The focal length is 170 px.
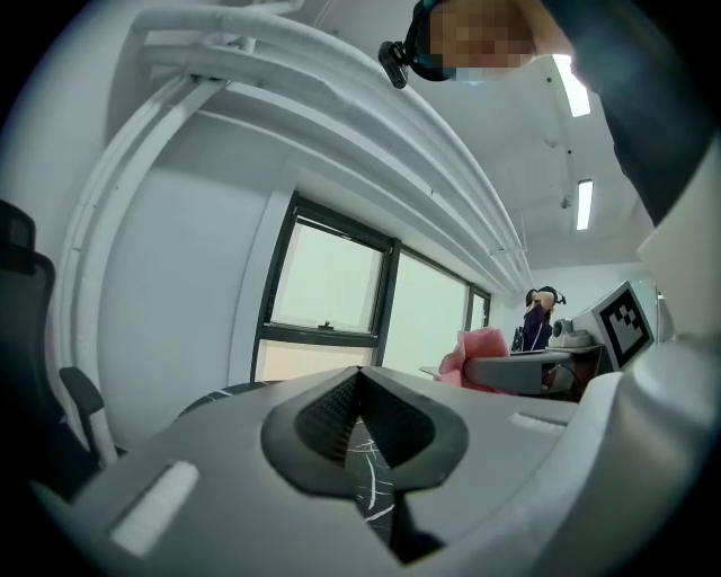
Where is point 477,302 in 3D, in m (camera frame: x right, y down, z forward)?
(2.079, 0.302, 2.669)

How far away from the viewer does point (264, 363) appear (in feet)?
3.09

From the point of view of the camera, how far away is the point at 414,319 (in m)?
1.69

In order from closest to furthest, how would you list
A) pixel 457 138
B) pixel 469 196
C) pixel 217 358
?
pixel 217 358, pixel 457 138, pixel 469 196

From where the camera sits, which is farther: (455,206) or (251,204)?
(455,206)

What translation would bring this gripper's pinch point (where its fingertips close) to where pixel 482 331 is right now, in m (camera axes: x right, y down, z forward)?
(0.117, -0.006, 0.039)

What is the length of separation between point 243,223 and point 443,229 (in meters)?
1.57

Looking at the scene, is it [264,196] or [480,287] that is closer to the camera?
[264,196]

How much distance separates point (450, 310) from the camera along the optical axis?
2129 mm

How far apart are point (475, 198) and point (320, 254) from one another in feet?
3.91

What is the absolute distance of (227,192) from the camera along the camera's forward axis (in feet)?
1.94

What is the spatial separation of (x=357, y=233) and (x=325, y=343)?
2.749ft

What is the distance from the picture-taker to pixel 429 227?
133.0cm

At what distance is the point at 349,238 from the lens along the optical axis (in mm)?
1254

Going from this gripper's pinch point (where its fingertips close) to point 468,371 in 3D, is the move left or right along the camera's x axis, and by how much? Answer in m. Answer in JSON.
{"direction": "right", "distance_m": 0.099}

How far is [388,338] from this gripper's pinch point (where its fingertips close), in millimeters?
1445

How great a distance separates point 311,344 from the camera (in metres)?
1.07

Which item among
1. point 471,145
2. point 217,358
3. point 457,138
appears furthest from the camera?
point 471,145

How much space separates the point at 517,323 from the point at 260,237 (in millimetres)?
4737

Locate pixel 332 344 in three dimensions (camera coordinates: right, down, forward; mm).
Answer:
(-187, 414, 1157)

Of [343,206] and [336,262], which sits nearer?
[343,206]

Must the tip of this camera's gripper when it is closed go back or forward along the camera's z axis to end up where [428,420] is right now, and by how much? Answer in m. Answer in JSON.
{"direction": "back", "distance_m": 0.060}

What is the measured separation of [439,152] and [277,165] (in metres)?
0.87

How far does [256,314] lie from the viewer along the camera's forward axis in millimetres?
656

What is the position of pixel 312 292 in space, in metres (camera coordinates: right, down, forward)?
(-0.324, 0.048, 1.152)

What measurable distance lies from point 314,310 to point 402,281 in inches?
34.62

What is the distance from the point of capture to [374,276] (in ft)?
4.68
